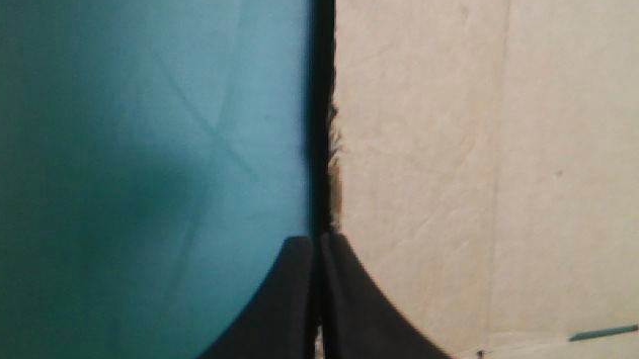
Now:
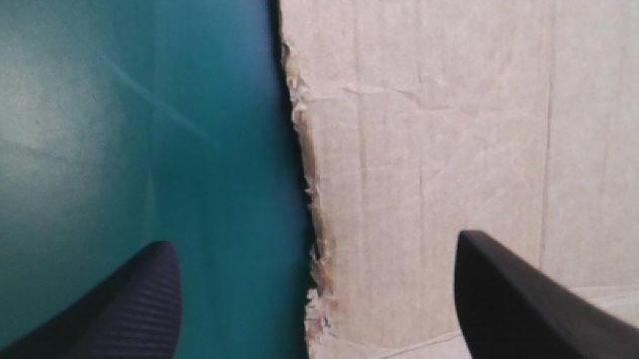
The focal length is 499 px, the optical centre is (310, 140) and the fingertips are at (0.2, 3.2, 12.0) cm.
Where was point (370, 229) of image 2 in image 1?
[375, 261]
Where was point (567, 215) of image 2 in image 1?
[506, 270]
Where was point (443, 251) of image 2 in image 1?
[424, 288]
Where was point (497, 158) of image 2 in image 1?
[463, 217]
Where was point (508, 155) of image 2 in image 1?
[470, 216]
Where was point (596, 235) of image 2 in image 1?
[526, 288]
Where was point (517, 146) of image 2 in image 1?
[476, 210]
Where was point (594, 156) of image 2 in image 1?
[523, 226]
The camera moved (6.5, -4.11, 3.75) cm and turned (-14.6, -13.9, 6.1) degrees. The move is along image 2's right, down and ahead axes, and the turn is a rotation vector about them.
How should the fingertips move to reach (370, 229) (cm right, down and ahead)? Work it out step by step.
In image 1: (375, 261)
Lens distortion: small
Without the rotation = (375, 261) rotated by (14.6, 13.9, -6.1) degrees = (508, 120)
Disparity in x = 508 - 370 = 138 px
Pixels from centre = 508 - 310 = 198 px
Depth = (focal length * move right - pixels from centre * move ahead) / disparity = (499 * 6.5 - 198 * 3.75) / 138 = (3243.5 - 742.5) / 138 = 2501 / 138 = 18.1 cm
Right of the camera = (x - centre x) * depth / focal length = (370 - 310) * 18.1 / 499 = 2.2 cm
Down from the camera = (y - centre y) * depth / focal length = (229 - 140) * 18.1 / 499 = 3.2 cm
From the fingertips = (right, down, depth) - fingertips = (2.2, 3.2, 18.1) - (0.2, 3.2, 12.0) = (2.0, 0.0, 6.1) cm
Between the fingers? no
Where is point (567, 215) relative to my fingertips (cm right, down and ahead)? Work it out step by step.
In image 1: (506, 270)
Lens distortion: small
Without the rotation = (506, 270) rotated by (14.6, 13.9, -6.1) degrees = (663, 118)
Disparity in y = 118 - 215 = -97 px
Pixels from centre = 118 - 140 = -22 px
Depth = (focal length * move down - pixels from centre * move ahead) / disparity = (499 * (-4.11) - (-22) * 3.75) / (-97) = (-2050.89 - (-82.5)) / (-97) = -1968.39 / (-97) = 20.3 cm
Right of the camera ≈ 10.3 cm
Down from the camera ≈ 3.0 cm
From the fingertips = (right, down, depth) - fingertips = (10.3, 3.0, 20.3) - (0.2, 3.2, 12.0) = (10.1, -0.2, 8.3) cm
Between the fingers? no
